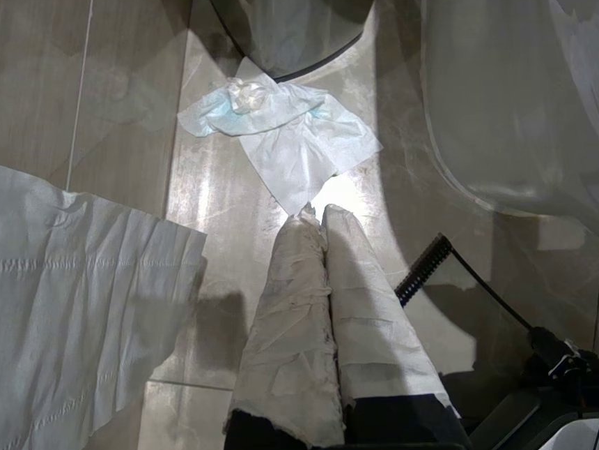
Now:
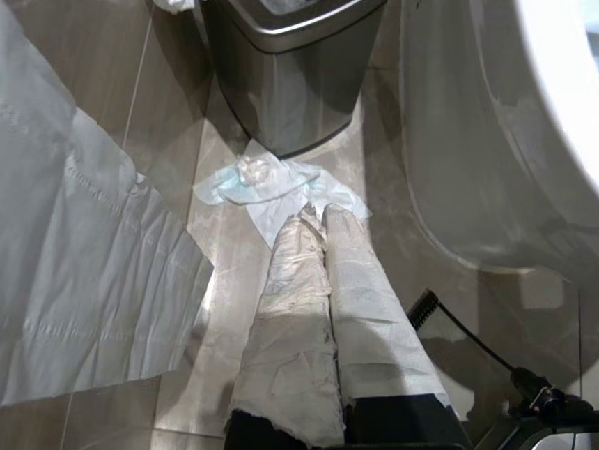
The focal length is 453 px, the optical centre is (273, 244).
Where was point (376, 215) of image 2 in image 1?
[387, 148]
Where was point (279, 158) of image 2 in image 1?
[277, 81]
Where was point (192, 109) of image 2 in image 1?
[172, 19]
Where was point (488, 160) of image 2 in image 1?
[536, 98]
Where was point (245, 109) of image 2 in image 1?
[236, 19]
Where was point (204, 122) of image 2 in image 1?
[187, 35]
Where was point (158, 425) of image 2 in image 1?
[152, 376]
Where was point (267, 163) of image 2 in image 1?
[262, 87]
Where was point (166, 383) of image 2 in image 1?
hidden
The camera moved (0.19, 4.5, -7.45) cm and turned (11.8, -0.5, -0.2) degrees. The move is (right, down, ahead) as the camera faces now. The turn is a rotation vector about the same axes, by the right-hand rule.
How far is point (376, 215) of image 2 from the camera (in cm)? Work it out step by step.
Match in image 1: (387, 148)
Lens distortion: small
With the camera's turn undone = (387, 148) rotated by (-11.8, 0.5, 0.2) degrees = (389, 243)
Shift in y = 243 − 215 = 28 px
Pixels from centre = 243 − 244 = -1 px
Depth = (focal length × move down − pixels from centre × move ahead) / shift = (453 × 4.5 − (-1) × (-7.45)) / 28 = (2038.5 − 7.45) / 28 = 2031.05 / 28 = 72.5 cm
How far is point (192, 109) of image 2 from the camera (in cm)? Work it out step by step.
Match in image 1: (172, 19)
Lens distortion: small
With the camera's turn undone = (172, 19) rotated by (-11.8, 0.5, 0.2) degrees = (184, 126)
Shift in y = 126 − 109 = 17 px
Pixels from centre = 126 − 244 = -118 px
Depth = (focal length × move down − pixels from centre × move ahead) / shift = (453 × 4.5 − (-118) × (-7.45)) / 17 = (2038.5 − 879.1) / 17 = 1159.4 / 17 = 68.2 cm
